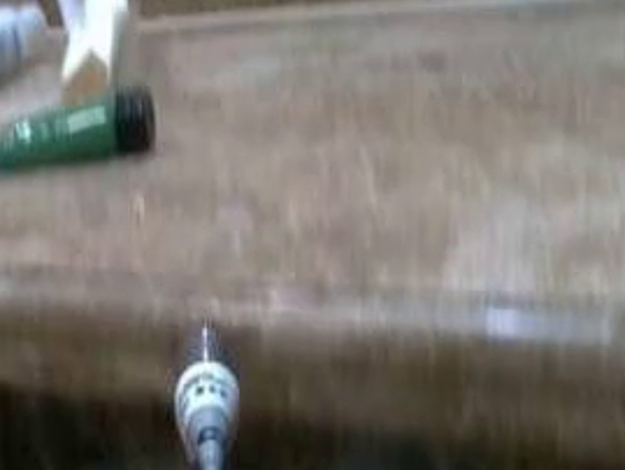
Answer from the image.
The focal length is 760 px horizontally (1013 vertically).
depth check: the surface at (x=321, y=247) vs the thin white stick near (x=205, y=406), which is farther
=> The surface at (x=321, y=247)
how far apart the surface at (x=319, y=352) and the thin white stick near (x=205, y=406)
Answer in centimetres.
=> 6.8 cm
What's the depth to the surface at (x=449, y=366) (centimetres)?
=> 25.8 cm
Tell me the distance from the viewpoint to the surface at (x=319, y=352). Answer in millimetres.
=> 269 mm
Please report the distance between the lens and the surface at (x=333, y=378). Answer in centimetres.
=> 26.9 cm
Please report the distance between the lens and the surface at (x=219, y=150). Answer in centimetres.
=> 39.3 cm
